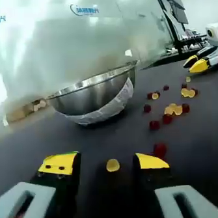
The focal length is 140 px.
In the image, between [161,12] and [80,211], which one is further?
[161,12]

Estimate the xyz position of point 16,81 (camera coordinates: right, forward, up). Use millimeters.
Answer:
(-410, 497, 113)

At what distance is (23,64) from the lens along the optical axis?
516 millimetres

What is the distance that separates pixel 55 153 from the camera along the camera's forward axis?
0.722 feet

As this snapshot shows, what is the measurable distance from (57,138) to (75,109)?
9.8 centimetres

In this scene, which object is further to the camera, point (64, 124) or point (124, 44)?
point (124, 44)

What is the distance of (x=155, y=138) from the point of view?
170 mm

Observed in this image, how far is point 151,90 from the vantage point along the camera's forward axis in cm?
38.5

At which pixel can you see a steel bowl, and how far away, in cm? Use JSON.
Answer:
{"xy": [95, 90], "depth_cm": 21.5}

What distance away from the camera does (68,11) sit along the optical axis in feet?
2.182

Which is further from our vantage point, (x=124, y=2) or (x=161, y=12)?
(x=161, y=12)

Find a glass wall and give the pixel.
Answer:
[40,30]

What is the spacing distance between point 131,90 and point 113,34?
2.916 feet

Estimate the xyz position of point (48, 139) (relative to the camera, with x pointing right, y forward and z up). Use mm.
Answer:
(-139, 293, -74)

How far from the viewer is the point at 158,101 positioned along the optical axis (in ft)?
0.937

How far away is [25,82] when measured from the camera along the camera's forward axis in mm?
532

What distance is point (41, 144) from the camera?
27.5cm

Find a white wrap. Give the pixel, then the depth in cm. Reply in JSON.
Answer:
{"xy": [110, 111], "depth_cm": 24.8}

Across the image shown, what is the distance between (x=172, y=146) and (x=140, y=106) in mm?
172

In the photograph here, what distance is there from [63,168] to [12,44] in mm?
650
